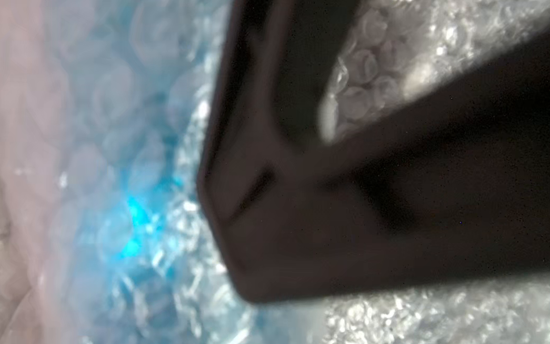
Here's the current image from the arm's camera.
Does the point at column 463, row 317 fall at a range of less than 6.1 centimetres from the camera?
No.
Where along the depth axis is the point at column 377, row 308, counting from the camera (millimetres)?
134 millimetres.
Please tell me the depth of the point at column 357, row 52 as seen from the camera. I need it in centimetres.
12.2 centimetres.
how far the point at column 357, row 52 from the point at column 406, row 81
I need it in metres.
0.019 metres.
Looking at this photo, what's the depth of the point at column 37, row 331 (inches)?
3.6 inches.
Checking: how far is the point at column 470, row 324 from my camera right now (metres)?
0.150 metres.
